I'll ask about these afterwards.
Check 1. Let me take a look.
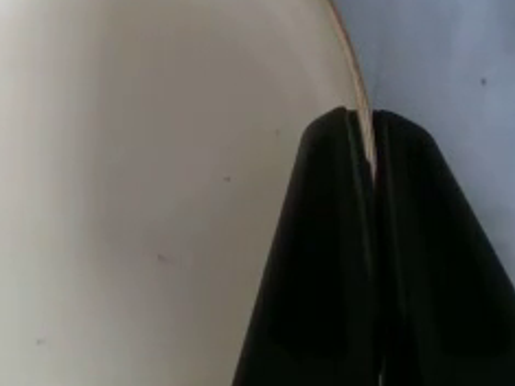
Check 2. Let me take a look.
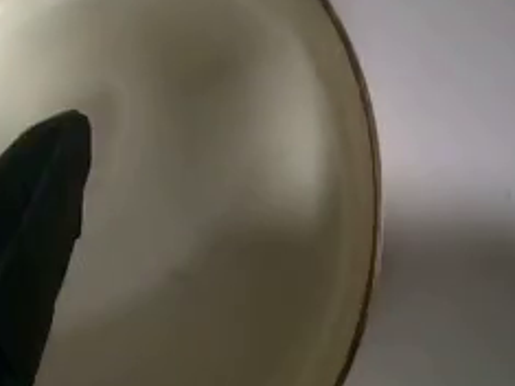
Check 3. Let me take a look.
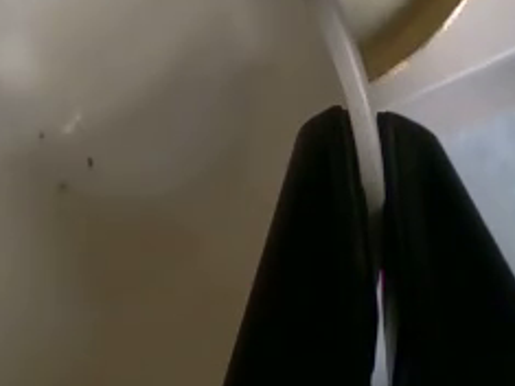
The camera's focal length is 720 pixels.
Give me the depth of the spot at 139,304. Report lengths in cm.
19.0 centimetres
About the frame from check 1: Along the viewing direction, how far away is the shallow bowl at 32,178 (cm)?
16.9 centimetres
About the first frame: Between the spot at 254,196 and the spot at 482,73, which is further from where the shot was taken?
the spot at 482,73
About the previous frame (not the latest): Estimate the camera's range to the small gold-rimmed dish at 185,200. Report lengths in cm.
17.1 centimetres
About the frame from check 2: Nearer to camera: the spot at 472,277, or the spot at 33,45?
the spot at 472,277
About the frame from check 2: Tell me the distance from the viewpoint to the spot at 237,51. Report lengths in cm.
16.5 centimetres
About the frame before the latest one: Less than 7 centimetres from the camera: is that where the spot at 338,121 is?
no
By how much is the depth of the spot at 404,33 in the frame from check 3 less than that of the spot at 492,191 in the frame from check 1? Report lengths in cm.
48.8 centimetres
